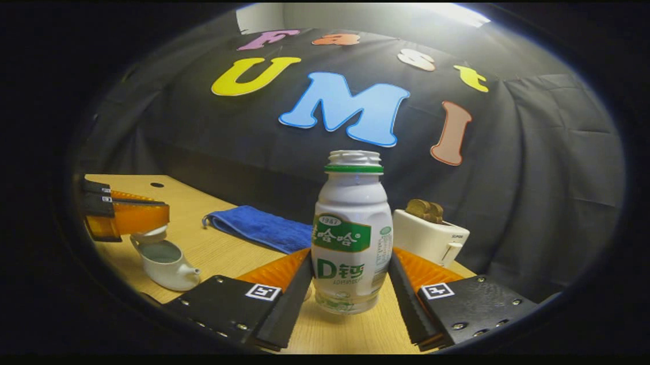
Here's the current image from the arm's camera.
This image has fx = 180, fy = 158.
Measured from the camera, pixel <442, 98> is 0.45 metres away.
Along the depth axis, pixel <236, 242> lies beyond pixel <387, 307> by 0.10 metres.
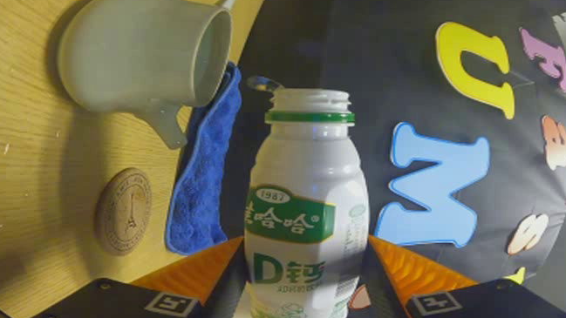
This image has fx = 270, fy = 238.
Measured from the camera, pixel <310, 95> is 0.10 metres away.
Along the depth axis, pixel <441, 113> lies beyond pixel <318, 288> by 0.38 metres.
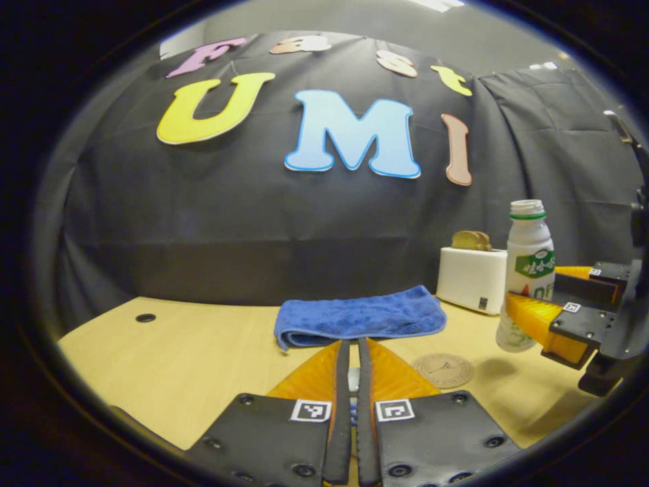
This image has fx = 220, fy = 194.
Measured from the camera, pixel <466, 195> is 0.63 metres away.
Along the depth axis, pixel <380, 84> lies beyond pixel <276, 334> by 0.20 metres.
